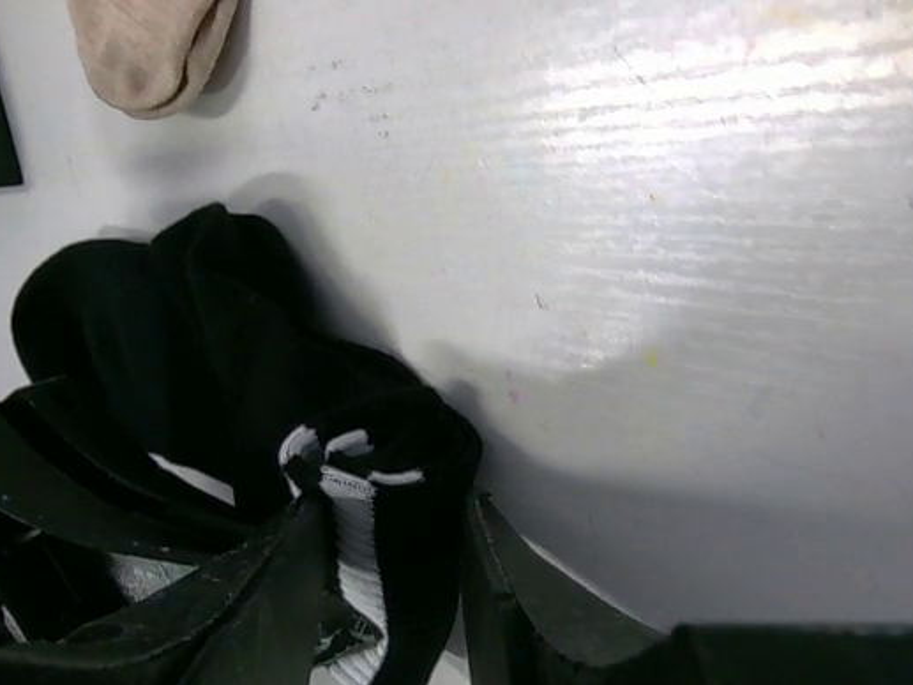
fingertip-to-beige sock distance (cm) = 13.2
